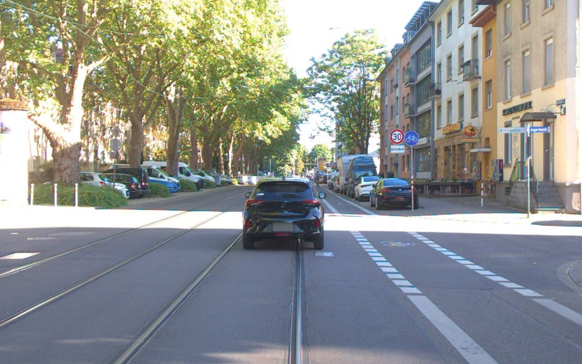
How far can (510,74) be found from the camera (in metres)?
33.0

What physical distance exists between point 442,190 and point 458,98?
7866 mm

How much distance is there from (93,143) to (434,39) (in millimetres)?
39821

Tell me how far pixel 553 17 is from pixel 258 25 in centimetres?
1531

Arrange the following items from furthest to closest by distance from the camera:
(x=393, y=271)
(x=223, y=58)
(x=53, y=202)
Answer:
(x=223, y=58) → (x=53, y=202) → (x=393, y=271)

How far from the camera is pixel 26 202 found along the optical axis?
1147 inches

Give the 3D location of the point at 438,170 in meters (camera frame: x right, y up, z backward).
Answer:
(11.43, 0.83, -52.89)

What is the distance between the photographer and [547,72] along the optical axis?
27.9m

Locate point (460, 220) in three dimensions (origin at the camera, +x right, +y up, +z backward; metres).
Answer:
(6.18, -1.32, -24.98)

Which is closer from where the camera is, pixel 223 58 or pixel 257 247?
pixel 257 247

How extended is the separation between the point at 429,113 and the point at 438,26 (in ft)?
25.0

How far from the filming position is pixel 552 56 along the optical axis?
89.6ft

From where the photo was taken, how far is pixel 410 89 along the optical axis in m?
65.4

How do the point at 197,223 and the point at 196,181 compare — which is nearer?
the point at 197,223

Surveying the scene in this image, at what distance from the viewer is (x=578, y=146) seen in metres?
25.6

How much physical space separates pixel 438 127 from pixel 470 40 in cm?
1139

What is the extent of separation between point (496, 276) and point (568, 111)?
1674cm

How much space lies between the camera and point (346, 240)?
658 inches

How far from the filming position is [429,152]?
5745cm

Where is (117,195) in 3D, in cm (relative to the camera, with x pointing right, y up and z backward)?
(-809, -61, -3268)

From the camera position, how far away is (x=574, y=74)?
2557cm

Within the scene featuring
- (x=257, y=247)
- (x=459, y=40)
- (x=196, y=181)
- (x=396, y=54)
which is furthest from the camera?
(x=396, y=54)

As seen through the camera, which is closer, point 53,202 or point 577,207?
point 577,207
